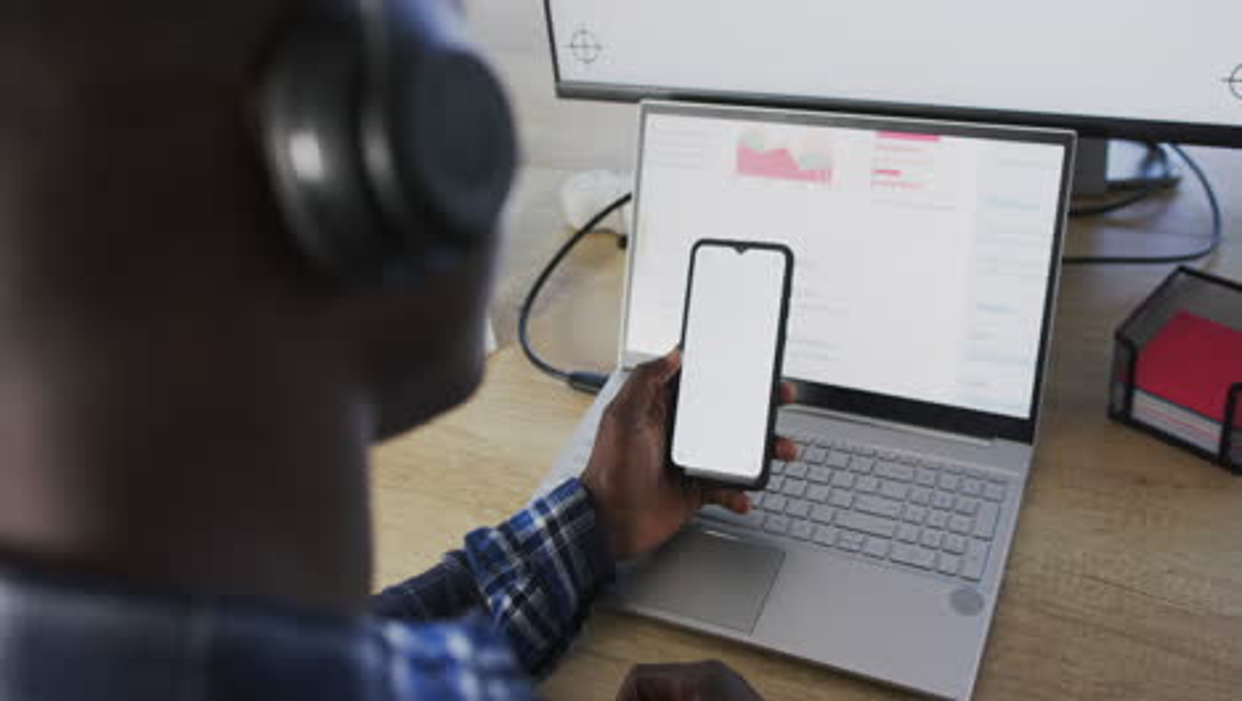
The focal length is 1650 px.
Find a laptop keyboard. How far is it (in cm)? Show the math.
Location: (882, 508)
Opposite edges: (712, 511), (996, 524)
Apparent size = sqrt((996 - 712)^2 + (524 - 511)^2) = 284 px
Actual size ≈ 17.7 cm
Distance = focal length * actual size / apparent size = 1650 * 17.7 / 284 = 102.8 cm
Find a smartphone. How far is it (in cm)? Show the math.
Location: (731, 362)
Opposite edges: (717, 481), (744, 242)
Apparent size = sqrt((744 - 717)^2 + (481 - 242)^2) = 241 px
Actual size ≈ 14.8 cm
Distance = focal length * actual size / apparent size = 1650 * 14.8 / 241 = 101.3 cm
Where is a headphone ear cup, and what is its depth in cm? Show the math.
Location: (322, 150)
Opposite edges: (301, 25), (346, 280)
Apparent size = sqrt((346 - 301)^2 + (280 - 25)^2) = 259 px
Actual size ≈ 9.7 cm
Distance = focal length * actual size / apparent size = 1650 * 9.7 / 259 = 61.8 cm
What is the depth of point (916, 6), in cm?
111.4
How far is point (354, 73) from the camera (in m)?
0.62
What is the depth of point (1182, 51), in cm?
107.0
